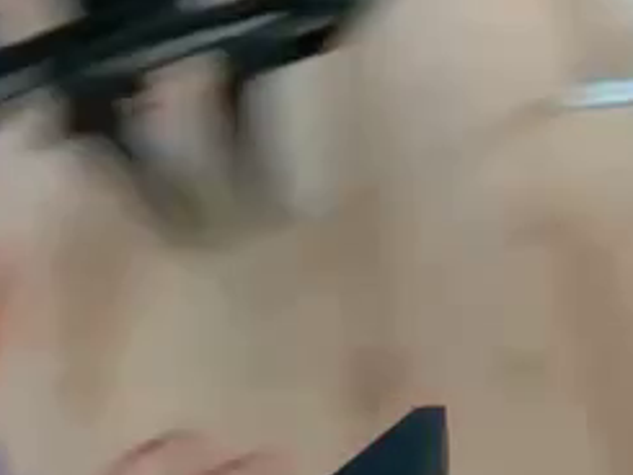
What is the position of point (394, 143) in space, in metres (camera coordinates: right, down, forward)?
(0.042, -0.050, 0.454)

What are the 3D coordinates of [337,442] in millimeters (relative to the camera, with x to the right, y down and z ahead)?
(9, 88, 360)

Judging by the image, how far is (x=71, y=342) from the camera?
40.4 centimetres

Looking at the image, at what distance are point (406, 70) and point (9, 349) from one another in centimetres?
24.7

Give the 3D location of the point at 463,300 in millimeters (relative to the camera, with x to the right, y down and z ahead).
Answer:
(70, 30, 394)

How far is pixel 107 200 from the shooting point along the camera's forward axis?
0.448 m

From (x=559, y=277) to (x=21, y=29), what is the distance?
1.090 feet

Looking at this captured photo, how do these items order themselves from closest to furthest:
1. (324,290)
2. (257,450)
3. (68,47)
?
(68,47), (257,450), (324,290)

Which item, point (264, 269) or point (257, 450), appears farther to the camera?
point (264, 269)

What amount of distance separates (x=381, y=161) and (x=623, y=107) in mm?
140

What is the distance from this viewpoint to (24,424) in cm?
38.2

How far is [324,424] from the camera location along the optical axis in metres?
0.366

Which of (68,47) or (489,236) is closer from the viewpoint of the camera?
(68,47)

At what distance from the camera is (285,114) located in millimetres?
472

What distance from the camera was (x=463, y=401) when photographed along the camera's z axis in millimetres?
364

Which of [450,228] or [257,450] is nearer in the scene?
[257,450]

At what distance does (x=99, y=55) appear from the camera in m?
0.330

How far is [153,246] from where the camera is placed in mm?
430

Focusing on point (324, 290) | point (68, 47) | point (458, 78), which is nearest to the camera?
point (68, 47)

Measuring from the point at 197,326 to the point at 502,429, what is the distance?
0.480 feet

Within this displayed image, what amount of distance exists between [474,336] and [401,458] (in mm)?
303

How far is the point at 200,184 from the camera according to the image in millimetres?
449

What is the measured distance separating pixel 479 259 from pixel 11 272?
218 millimetres
